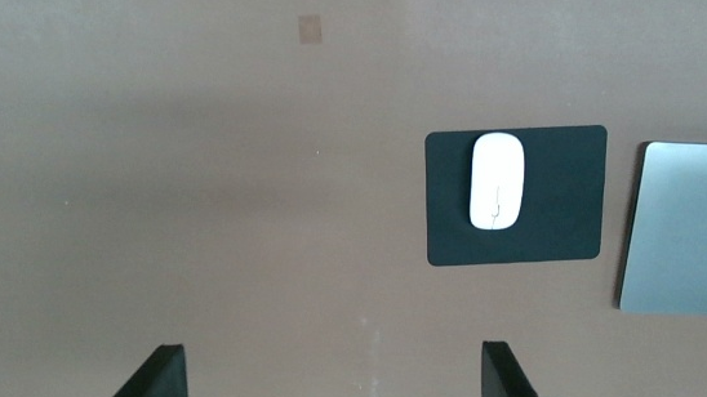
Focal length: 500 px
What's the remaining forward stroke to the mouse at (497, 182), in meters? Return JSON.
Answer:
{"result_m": 0.407}
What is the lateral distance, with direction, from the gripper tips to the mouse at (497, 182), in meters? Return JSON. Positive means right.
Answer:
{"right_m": 0.157}
